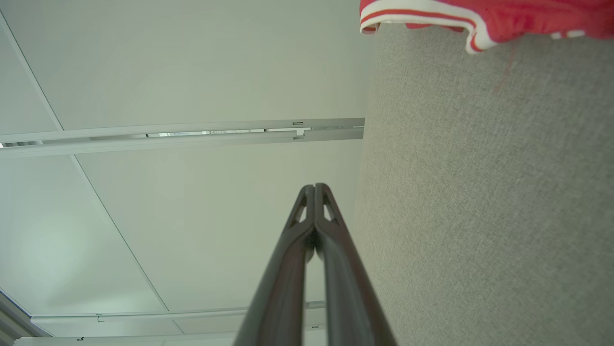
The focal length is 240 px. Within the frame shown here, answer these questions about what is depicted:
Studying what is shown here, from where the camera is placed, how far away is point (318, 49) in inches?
26.30

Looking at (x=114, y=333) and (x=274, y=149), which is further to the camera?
(x=114, y=333)

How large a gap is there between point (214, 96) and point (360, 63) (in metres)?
0.446

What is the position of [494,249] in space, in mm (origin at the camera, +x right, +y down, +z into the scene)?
(124, 51, 154)

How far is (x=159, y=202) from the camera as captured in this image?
90.0 centimetres

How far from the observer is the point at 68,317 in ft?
4.180

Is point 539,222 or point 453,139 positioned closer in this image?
point 539,222

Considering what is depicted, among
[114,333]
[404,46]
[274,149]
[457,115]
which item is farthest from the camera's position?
[114,333]

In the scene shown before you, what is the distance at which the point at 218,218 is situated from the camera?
955 mm

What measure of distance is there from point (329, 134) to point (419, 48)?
56.8 cm

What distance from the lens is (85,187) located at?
859mm

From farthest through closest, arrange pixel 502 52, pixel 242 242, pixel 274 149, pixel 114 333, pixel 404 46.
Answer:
pixel 114 333
pixel 242 242
pixel 274 149
pixel 404 46
pixel 502 52

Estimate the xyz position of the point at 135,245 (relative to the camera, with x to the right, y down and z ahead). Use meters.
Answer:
(-0.754, 0.319, 1.015)

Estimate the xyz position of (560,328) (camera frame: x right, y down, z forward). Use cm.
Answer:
(13.4, 8.2, 11.6)

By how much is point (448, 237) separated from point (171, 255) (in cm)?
117.6

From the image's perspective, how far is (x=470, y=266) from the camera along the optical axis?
0.174 metres

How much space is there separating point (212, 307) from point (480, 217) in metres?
1.467

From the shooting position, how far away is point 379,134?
0.345 meters

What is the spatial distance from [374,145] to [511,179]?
0.234 m

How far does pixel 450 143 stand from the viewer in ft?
0.623

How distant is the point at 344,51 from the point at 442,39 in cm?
53.5

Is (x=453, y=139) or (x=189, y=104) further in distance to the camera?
(x=189, y=104)

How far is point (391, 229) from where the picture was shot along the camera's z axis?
1.005 ft
